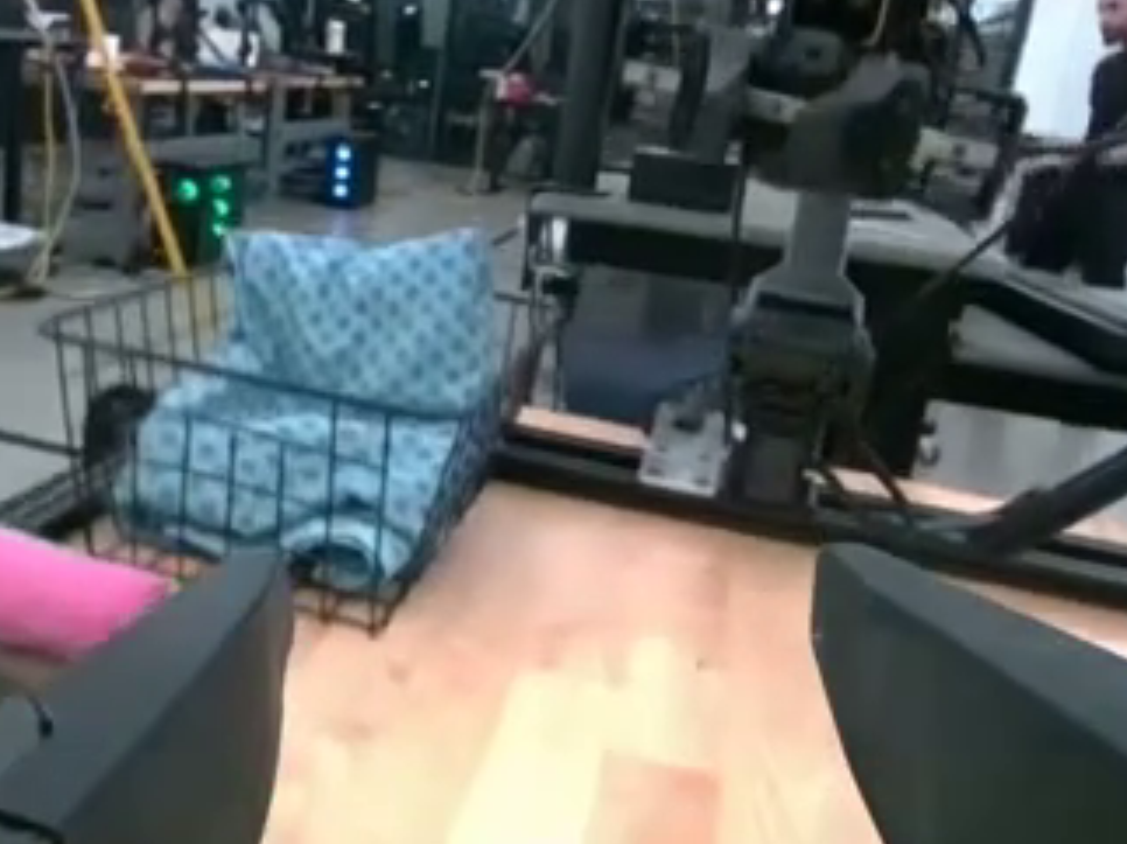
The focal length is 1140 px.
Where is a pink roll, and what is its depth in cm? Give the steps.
Position in the image: (50, 600)
Opposite edges: (3, 643), (35, 539)
Size in the image = √((35 − 3)² + (643 − 539)²) = 109 px
Actual size ≈ 4.2 cm
Depth = focal length × actual size ÷ size in the image = 1140 × 4.2 ÷ 109 = 43.9 cm
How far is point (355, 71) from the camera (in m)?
5.186
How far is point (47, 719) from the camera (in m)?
0.071
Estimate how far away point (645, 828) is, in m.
0.428
